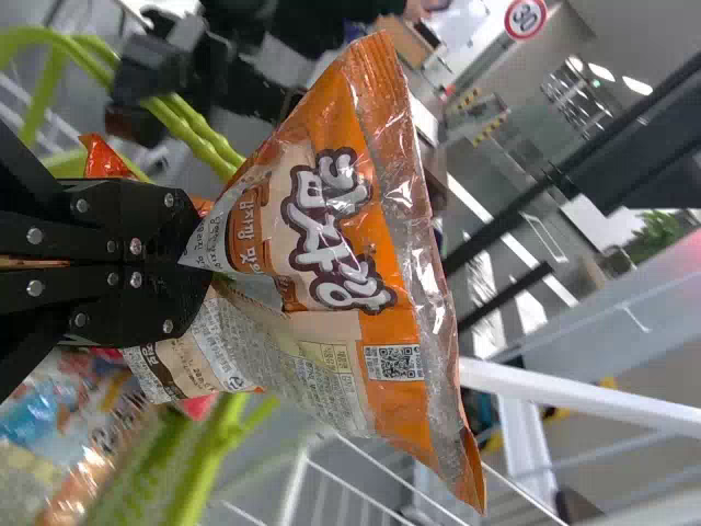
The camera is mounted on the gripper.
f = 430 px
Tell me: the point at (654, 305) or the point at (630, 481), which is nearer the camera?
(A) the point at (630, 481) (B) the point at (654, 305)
(A)
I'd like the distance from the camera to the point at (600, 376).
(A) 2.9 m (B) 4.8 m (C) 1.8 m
(C)
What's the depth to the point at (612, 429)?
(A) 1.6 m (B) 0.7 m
(A)
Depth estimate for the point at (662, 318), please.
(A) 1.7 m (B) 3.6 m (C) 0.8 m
(A)
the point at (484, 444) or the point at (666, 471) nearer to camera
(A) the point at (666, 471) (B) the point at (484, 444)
(A)
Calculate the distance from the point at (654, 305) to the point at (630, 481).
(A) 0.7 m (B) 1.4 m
(A)
